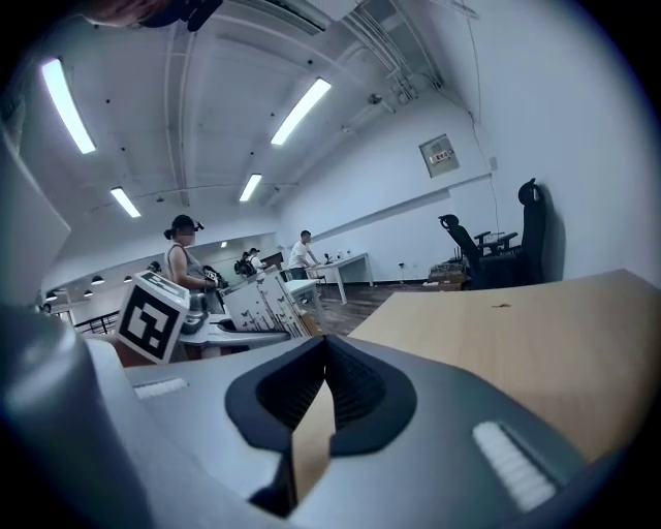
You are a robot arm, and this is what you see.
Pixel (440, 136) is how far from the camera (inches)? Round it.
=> 63 inches, roughly.
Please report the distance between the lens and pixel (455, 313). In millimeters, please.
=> The depth is 371 millimeters.
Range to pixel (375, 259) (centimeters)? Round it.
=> Its depth is about 306 centimeters.
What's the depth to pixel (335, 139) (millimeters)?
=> Pixel (335, 139) sits about 2619 millimeters away.
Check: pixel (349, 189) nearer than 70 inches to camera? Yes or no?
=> no
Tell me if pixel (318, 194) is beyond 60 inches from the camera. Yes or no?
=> yes
